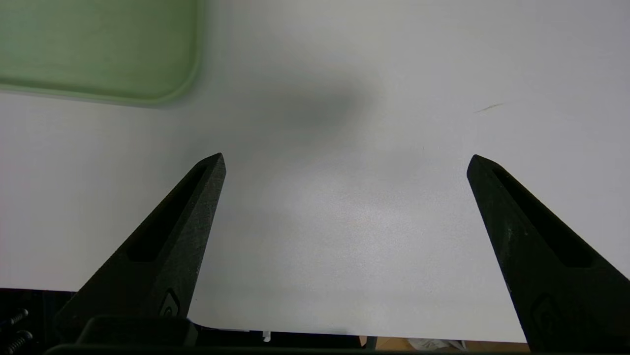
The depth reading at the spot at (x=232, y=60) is 210 millimeters.
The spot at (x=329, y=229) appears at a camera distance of 237 millimeters.
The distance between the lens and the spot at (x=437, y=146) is 229 millimeters.
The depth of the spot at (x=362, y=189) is 232 millimeters.
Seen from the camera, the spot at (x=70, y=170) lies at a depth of 217 millimeters.
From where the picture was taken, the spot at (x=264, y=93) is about 215 millimeters away.
